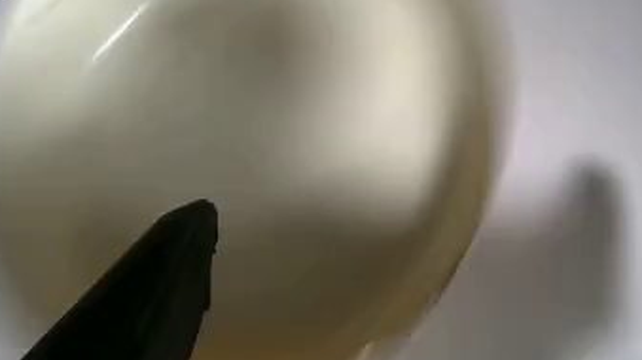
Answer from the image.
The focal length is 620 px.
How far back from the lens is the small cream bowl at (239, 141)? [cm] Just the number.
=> 26.5
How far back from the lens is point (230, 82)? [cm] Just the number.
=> 26.9
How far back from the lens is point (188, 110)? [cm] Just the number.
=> 27.2
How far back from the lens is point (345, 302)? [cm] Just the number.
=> 24.7
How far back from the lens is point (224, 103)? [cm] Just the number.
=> 26.9
